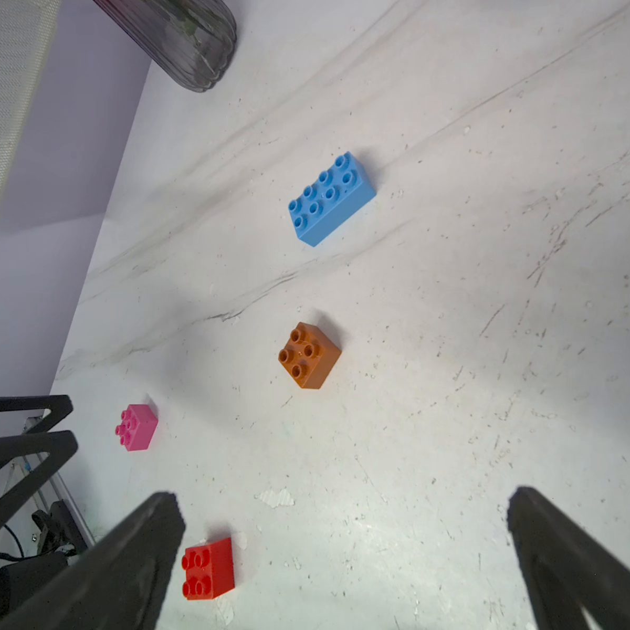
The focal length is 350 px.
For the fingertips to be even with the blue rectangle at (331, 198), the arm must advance 196 millimetres.
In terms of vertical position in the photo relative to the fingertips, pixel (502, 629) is further down.
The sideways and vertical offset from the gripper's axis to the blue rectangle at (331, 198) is 7 millimetres to the left and 40 millimetres up.
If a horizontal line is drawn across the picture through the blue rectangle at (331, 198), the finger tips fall below it.
